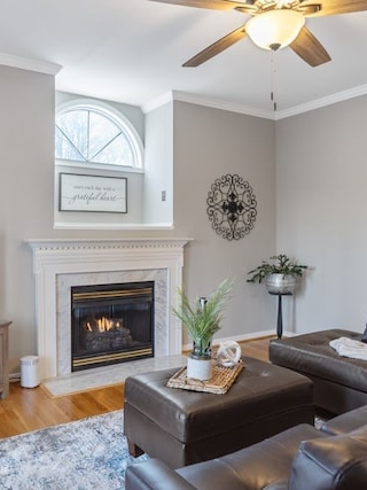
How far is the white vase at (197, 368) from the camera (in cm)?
227.0
